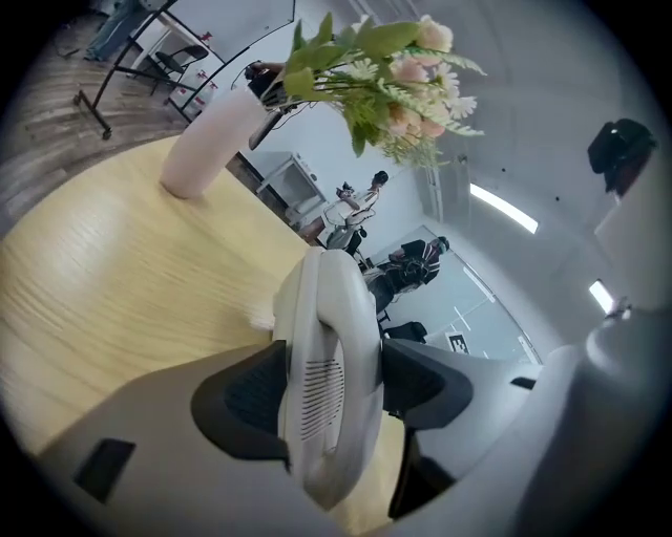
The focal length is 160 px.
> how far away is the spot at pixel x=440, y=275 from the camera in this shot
294.9cm
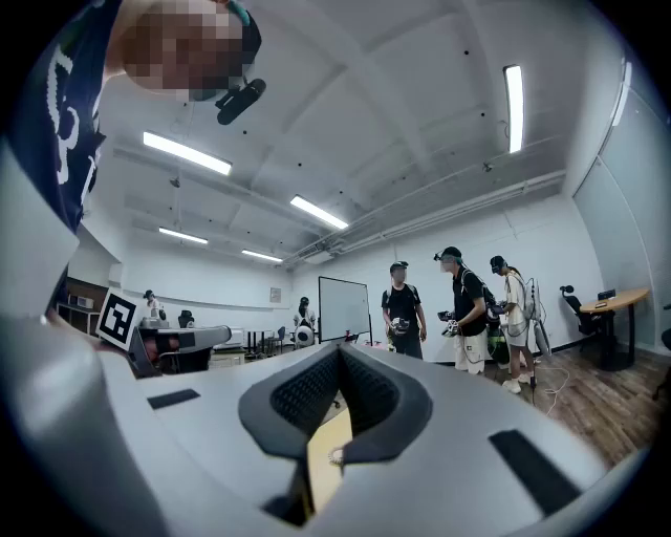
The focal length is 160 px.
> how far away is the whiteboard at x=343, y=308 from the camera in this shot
255.3cm
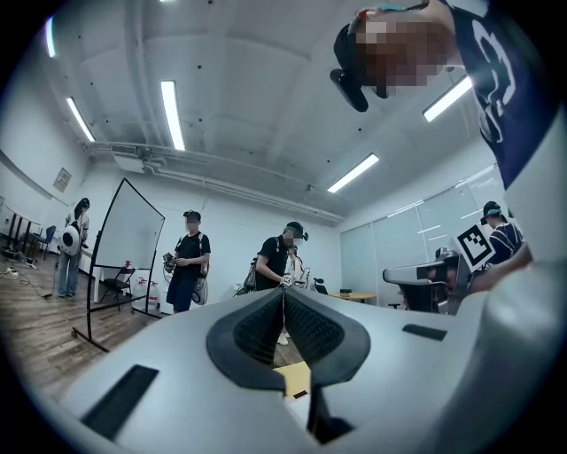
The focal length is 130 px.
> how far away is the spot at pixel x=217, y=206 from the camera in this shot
322.2cm
